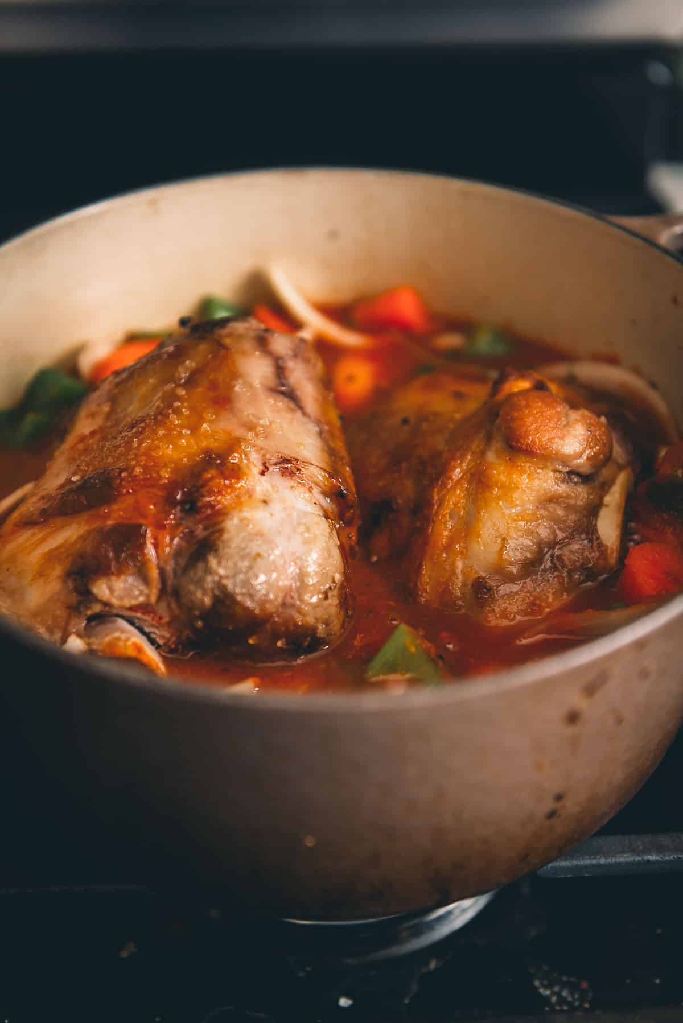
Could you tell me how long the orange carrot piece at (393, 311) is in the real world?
~3.1cm
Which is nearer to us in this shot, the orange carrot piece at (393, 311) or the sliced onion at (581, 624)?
the sliced onion
